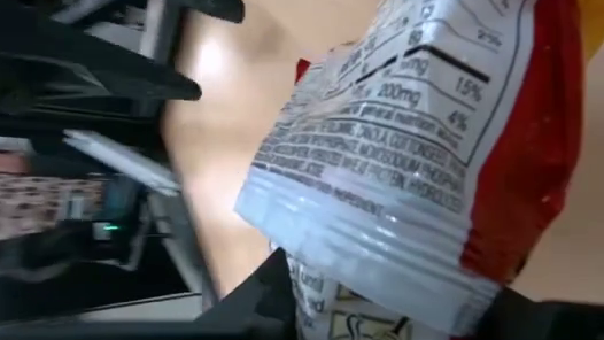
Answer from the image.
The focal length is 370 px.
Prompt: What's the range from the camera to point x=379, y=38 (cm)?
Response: around 7.1 centimetres

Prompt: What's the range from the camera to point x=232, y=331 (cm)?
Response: around 3.5 centimetres

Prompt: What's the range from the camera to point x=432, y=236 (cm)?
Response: around 5.4 centimetres

